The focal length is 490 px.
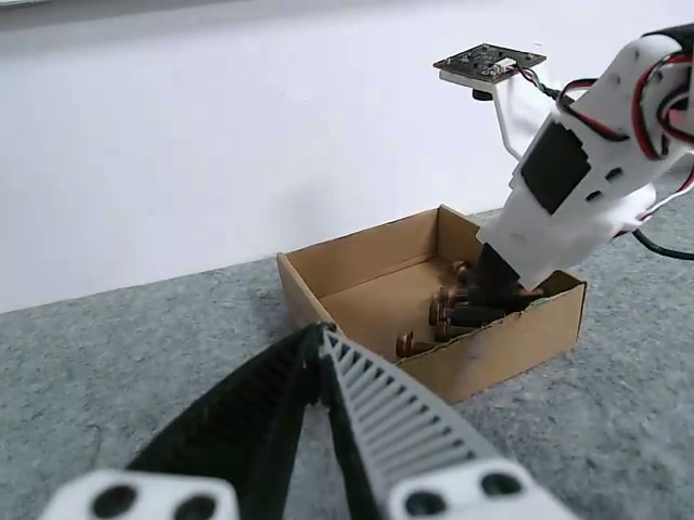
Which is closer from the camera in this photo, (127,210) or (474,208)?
(127,210)

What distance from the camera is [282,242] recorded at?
483mm

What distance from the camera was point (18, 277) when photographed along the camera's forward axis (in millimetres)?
438

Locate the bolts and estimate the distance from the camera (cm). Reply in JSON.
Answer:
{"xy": [444, 315], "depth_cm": 33.5}

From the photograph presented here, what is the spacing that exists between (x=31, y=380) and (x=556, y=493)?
13.74 inches

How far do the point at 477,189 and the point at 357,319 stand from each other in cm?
22.2

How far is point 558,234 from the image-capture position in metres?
0.221

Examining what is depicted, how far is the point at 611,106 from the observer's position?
0.614 ft

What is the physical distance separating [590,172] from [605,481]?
0.146 metres

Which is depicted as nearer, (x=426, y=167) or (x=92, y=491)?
(x=92, y=491)

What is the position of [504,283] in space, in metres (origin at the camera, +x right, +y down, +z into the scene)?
(0.085, 0.012, 0.265)

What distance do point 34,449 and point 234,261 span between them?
0.232m

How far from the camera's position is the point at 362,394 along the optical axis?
4.02 inches

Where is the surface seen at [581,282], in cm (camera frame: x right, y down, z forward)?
(14.1, 1.3, 29.4)

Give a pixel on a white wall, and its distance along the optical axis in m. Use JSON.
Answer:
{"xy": [218, 140], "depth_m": 0.426}

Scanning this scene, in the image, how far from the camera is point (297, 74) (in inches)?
16.44

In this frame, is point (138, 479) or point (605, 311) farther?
point (605, 311)

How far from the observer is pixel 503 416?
0.273 metres

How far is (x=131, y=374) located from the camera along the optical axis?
0.346 m

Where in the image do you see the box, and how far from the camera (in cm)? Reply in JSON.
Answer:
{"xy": [519, 337], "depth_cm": 28.4}
